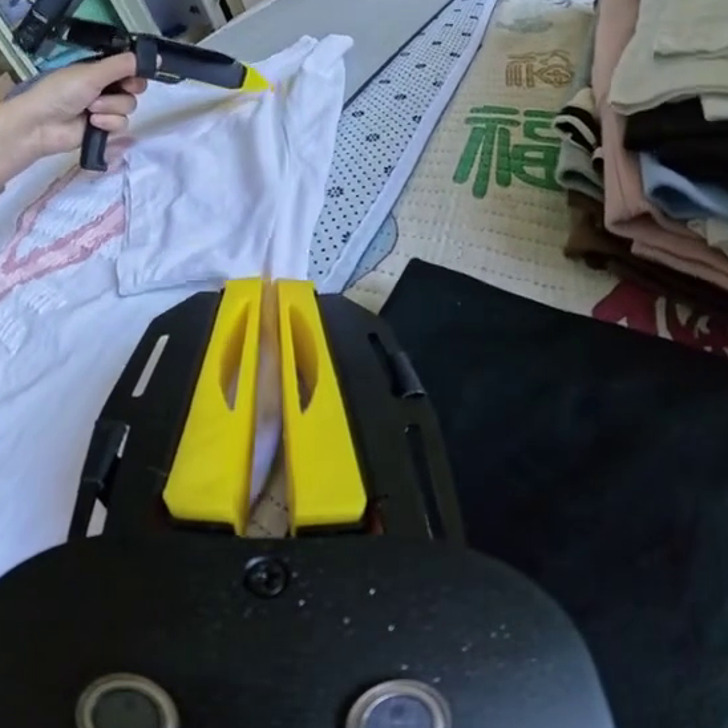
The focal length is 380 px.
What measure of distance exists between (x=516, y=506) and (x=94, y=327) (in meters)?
0.33

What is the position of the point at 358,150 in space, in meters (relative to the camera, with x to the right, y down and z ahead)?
(0.001, -0.208, 0.335)

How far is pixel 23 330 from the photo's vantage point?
0.939 ft

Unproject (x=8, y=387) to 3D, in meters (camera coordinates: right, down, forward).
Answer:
(-0.330, 0.039, 0.254)

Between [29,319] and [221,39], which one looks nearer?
[29,319]

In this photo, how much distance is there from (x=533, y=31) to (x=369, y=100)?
33.2cm

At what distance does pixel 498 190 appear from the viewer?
0.970ft

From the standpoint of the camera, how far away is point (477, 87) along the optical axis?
1.201 ft

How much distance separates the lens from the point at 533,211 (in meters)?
0.28

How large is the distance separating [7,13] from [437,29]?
3.19m

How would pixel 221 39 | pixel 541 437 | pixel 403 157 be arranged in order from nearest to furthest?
pixel 541 437
pixel 403 157
pixel 221 39

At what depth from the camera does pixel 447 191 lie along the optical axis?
11.98 inches

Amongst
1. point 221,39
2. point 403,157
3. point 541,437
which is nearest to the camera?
point 541,437

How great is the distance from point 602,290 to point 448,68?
0.36 meters

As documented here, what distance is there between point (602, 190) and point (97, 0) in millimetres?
3621

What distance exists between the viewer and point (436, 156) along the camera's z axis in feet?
1.07

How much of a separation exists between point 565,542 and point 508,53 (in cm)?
55.9

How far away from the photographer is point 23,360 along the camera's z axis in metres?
0.27

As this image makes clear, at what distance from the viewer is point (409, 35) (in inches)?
17.99

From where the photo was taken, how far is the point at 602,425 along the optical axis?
0.502 ft

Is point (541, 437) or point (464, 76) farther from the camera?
point (464, 76)

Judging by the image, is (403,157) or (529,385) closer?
(529,385)

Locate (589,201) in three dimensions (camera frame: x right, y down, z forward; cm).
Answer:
(16.8, -10.6, 23.5)
